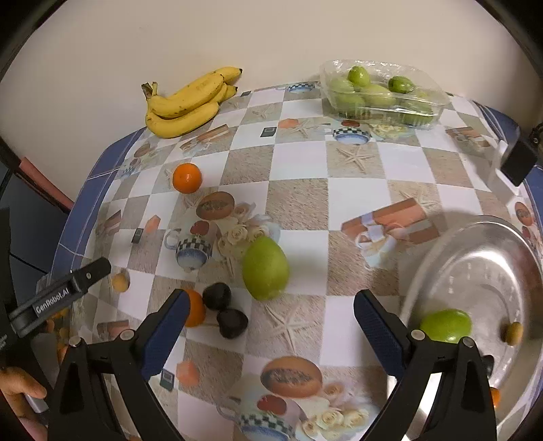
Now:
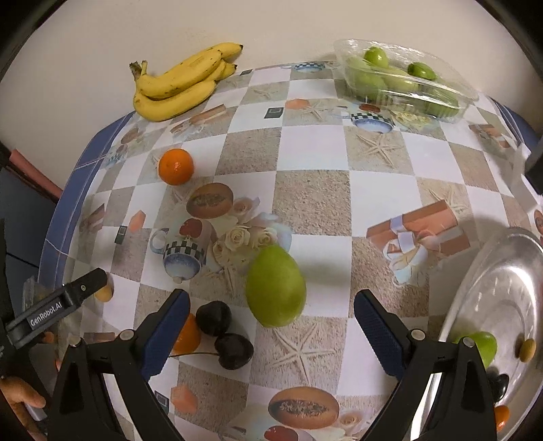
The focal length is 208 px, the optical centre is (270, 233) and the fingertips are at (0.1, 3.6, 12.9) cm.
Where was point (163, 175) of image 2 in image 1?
[177, 185]
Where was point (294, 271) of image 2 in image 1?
[282, 259]
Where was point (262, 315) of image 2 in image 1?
[256, 294]
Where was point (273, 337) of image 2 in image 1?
[264, 312]
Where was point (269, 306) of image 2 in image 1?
[261, 287]
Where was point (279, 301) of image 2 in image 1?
[270, 283]
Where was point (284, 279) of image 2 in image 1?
[274, 266]
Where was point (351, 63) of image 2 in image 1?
[332, 85]
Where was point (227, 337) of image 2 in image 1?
[227, 311]
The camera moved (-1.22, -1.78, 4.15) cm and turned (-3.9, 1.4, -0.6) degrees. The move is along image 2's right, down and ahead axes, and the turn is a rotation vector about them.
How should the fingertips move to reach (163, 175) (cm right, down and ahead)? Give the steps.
Match in image 1: (177, 185)
Lens distortion: too large to triangulate
Estimated depth: about 19.3 cm
Right of the camera: about -11.3 cm
Down from the camera: about -6.1 cm
Offset = (right, down, depth) - fingertips = (-11.3, -6.1, 19.3) - (0.1, 3.6, 12.9) = (-11.4, -9.7, 6.4) cm
Between the fingers? no
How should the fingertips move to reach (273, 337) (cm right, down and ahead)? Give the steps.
Match in image 1: (264, 312)
Lens distortion: too large to triangulate
Estimated depth: about 14.0 cm
Right of the camera: about 0.2 cm
Down from the camera: about 7.7 cm
Offset = (right, down, depth) - fingertips = (0.2, 7.7, 14.0) - (0.1, 3.6, 12.9) = (0.1, 4.1, 1.1) cm
Between the fingers? no
